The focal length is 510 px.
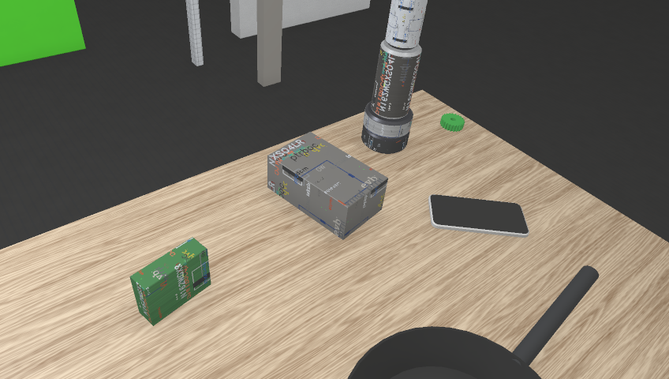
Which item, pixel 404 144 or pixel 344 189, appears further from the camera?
pixel 404 144

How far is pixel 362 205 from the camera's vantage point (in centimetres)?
73.1

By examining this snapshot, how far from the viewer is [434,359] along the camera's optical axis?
0.594 metres

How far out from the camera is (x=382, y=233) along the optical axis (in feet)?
2.488

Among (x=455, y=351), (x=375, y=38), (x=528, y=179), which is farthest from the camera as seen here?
(x=375, y=38)

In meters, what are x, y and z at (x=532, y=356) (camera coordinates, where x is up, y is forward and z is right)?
(-0.188, 0.573, 0.224)

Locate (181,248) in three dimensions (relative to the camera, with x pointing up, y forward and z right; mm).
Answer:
(-71, 610, -183)

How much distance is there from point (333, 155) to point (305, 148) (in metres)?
0.044

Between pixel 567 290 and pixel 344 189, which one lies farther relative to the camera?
pixel 344 189

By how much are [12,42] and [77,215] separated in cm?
105.8

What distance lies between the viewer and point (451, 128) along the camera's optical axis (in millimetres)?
978

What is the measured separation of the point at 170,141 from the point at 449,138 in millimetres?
1226

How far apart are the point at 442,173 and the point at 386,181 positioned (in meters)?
0.168

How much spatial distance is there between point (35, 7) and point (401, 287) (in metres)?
2.134

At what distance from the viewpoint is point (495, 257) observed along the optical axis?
2.434ft

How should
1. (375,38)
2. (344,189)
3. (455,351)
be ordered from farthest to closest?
(375,38), (344,189), (455,351)

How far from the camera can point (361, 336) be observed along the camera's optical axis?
62.2 cm

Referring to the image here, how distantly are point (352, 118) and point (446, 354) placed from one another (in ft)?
1.708

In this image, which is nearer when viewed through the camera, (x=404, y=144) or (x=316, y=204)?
(x=316, y=204)

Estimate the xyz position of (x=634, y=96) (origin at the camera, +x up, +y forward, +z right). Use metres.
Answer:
(0.452, 2.476, 1.462)

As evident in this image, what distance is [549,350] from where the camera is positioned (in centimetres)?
63.1

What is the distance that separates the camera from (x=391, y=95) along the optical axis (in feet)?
2.732

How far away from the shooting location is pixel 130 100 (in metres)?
2.047
